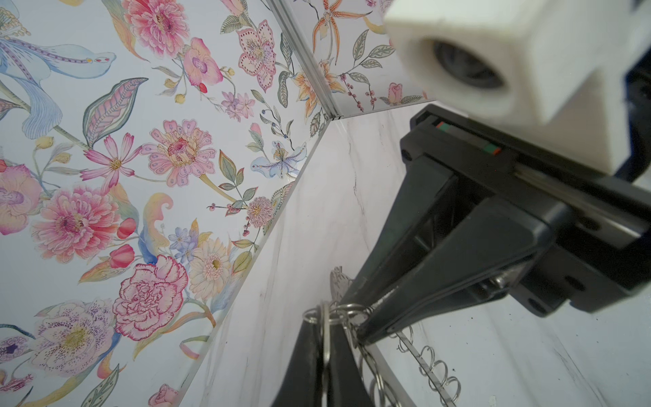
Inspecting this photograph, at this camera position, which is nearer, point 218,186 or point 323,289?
point 323,289

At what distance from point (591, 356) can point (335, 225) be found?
0.416m

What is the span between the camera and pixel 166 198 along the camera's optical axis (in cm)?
51.1

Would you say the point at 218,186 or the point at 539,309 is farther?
the point at 218,186

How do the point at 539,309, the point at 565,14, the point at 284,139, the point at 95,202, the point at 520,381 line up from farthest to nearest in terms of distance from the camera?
the point at 284,139 > the point at 95,202 > the point at 520,381 > the point at 539,309 > the point at 565,14

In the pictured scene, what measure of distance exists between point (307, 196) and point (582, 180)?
610mm

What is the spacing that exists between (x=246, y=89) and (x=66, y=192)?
441mm

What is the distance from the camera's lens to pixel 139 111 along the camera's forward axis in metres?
0.466

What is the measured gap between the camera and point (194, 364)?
1.830ft

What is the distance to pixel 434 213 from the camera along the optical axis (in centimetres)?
10.5

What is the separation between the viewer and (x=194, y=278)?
55.8 centimetres

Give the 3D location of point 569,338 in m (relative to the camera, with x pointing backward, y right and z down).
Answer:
(-0.273, 0.295, 0.157)

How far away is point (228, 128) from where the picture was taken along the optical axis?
614 millimetres

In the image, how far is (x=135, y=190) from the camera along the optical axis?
46.7 cm

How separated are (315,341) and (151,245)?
1.816ft

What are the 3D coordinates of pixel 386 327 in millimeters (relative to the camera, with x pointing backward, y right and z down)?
(-103, 29, 54)

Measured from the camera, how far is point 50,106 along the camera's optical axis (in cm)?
37.5
